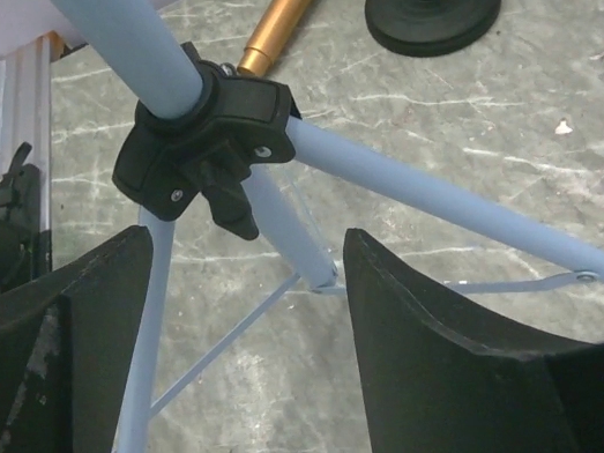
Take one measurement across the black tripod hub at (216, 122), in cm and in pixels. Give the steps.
True size ≈ 4.4 cm
Edge pixels: (192, 201), (231, 74)
Size in the image = √((231 − 192)² + (201 − 74)²) = 133 px
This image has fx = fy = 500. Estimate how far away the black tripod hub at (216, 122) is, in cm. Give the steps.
Distance from the camera = focal length × true size / size in the image = 500 × 4.4 / 133 = 16.5 cm
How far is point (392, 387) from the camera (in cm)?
9.1
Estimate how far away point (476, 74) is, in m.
0.402
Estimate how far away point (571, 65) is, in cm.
37.9
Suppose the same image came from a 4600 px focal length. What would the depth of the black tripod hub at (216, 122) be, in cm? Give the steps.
Distance from the camera = focal length × true size / size in the image = 4600 × 4.4 / 133 = 152.2 cm
